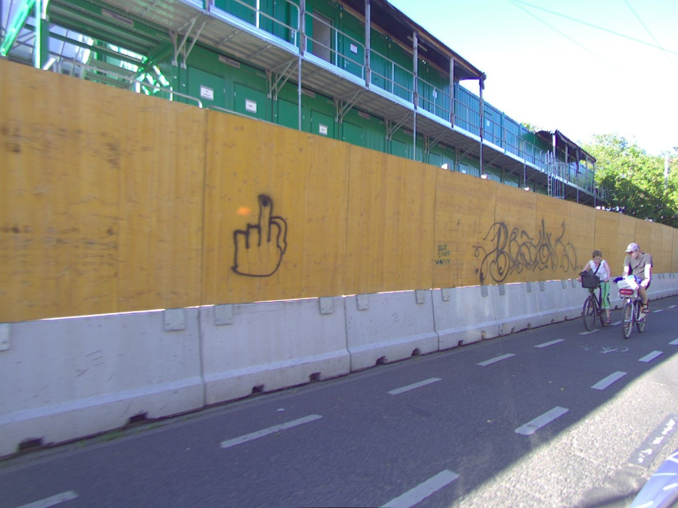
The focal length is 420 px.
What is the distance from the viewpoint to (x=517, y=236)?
896 centimetres

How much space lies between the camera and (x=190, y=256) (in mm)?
4424

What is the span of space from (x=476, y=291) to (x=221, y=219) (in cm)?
520

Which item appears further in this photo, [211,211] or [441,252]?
[441,252]

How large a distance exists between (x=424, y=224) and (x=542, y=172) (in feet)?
65.3

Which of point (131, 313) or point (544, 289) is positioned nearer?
point (131, 313)

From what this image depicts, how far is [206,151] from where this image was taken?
14.4 ft

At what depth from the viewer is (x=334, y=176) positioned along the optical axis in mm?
5541

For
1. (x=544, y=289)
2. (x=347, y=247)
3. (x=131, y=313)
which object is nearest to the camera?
(x=131, y=313)

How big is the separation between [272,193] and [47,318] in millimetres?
2468

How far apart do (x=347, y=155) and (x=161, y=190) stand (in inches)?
97.6

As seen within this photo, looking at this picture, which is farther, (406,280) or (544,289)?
(544,289)

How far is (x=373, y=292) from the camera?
20.2ft

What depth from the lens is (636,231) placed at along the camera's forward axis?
14756mm

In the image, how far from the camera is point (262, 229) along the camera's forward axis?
485 cm

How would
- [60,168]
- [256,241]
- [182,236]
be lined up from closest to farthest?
[60,168], [182,236], [256,241]

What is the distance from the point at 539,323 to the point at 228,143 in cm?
796

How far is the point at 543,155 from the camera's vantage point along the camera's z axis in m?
22.5

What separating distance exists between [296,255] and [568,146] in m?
26.1

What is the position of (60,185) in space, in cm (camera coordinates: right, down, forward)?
(-239, -57, 364)

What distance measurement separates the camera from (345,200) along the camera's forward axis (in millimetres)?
5712

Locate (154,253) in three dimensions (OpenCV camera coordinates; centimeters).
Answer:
(-183, 0, 419)

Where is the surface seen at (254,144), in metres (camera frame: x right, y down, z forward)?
(-0.95, -1.19, 4.76)
